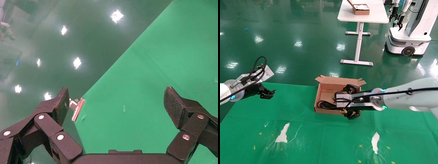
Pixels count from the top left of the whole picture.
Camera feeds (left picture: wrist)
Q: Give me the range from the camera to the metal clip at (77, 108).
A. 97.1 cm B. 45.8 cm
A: B. 45.8 cm
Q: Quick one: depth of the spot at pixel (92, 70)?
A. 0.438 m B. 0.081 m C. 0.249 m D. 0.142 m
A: A. 0.438 m
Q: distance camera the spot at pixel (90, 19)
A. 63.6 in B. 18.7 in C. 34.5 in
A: B. 18.7 in
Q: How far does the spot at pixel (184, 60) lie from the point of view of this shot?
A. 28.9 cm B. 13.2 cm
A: A. 28.9 cm
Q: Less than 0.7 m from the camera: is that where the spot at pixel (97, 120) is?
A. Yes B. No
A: A. Yes
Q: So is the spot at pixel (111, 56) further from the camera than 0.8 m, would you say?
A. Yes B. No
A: B. No
